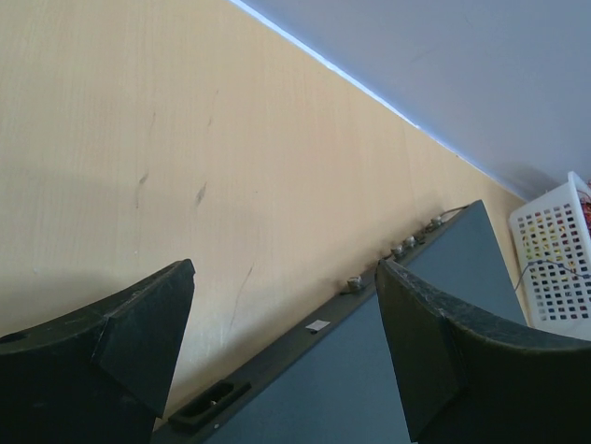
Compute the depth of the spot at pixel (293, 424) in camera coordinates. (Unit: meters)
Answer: 0.161 m
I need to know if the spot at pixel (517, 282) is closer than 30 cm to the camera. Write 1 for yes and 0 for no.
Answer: 0
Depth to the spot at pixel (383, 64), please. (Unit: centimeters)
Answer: 35.5 cm
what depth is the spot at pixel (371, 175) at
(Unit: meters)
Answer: 0.343 m
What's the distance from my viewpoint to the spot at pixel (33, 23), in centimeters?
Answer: 17.0 cm
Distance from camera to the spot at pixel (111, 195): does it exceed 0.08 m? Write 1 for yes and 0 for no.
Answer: 1
